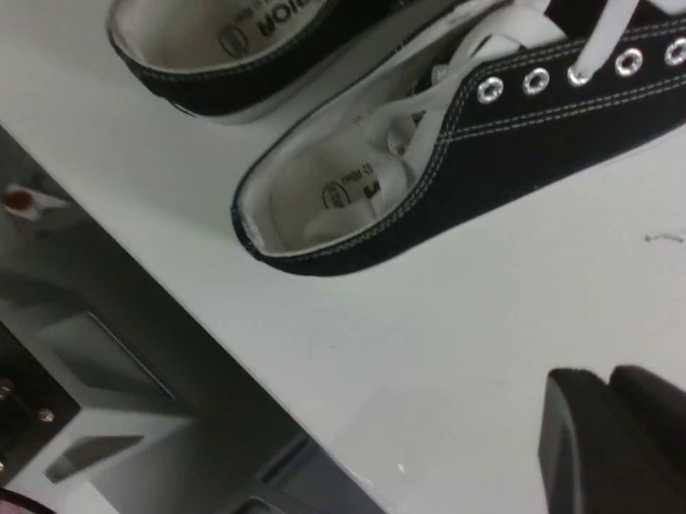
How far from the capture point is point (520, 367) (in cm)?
31.7

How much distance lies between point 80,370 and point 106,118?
0.447 ft

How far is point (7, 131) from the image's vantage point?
363 millimetres

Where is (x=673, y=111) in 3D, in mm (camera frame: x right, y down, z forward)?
(132, -58, 263)

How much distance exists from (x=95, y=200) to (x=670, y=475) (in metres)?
0.326

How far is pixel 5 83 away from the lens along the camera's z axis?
362 millimetres

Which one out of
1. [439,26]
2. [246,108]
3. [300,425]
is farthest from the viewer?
[300,425]

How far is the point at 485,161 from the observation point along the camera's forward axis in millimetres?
251

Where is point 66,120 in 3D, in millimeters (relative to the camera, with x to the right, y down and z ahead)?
(-152, -75, 355)

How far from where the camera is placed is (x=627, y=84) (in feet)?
0.804

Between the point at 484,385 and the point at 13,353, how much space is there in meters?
0.228

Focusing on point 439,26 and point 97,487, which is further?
point 97,487

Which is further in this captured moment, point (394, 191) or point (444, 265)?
point (444, 265)

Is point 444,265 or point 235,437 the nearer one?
point 444,265

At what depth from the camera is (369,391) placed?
0.331 meters

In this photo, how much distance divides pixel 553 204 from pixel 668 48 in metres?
0.091

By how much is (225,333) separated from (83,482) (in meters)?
0.155

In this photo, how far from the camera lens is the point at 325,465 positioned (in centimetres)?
35.4

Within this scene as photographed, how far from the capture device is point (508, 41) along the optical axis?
8.89 inches

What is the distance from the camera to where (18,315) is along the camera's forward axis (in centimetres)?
33.1

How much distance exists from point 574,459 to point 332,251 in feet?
0.513

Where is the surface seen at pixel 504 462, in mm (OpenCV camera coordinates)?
(80, 101, 321)

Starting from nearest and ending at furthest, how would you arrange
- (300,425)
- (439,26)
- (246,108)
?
(439,26) < (246,108) < (300,425)
